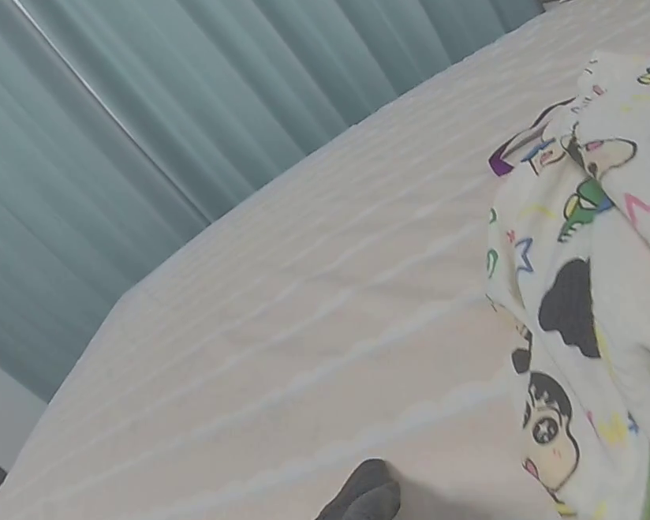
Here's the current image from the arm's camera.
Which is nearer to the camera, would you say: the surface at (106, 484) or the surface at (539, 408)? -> The surface at (539, 408) is closer.
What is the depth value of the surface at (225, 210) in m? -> It's 1.538 metres away.
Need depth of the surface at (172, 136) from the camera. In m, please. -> 1.412 metres, roughly.
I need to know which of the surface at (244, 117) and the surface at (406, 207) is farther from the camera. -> Probably the surface at (244, 117).
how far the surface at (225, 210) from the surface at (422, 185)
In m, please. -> Around 1.199 metres.
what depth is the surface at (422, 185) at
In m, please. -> Looks like 0.443 metres.
